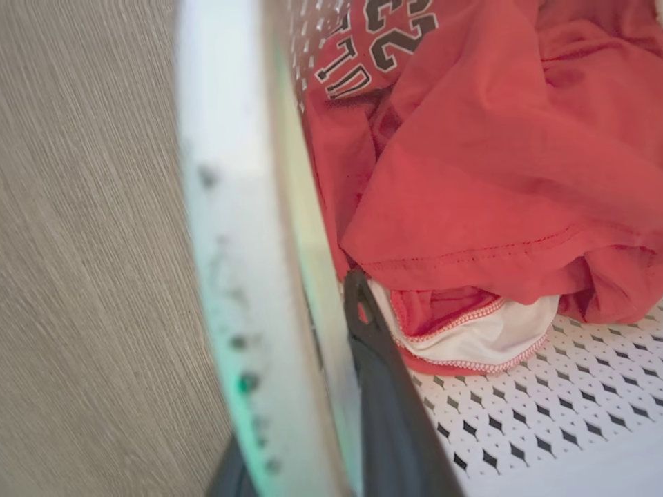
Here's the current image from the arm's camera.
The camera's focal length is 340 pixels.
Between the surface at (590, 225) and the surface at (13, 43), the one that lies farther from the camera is the surface at (13, 43).
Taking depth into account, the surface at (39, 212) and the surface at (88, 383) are 15.9 centimetres apart.
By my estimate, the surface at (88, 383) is 31.0 centimetres from the camera.
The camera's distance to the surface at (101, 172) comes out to 25.9 centimetres.
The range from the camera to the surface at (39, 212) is 25.9 centimetres.
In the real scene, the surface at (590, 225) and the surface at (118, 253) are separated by 31.8 centimetres, point to point.
